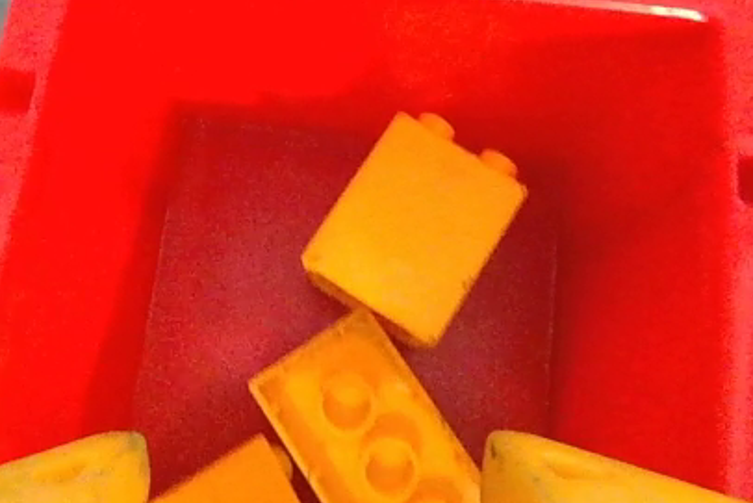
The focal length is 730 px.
If the robot picked up the red tray at (203, 69), it would carry it to the yellow lego block at (351, 412) by moving it to the right in the frame.
Vertical direction of the red tray at (203, 69) from the yellow lego block at (351, 412) in the frame: up
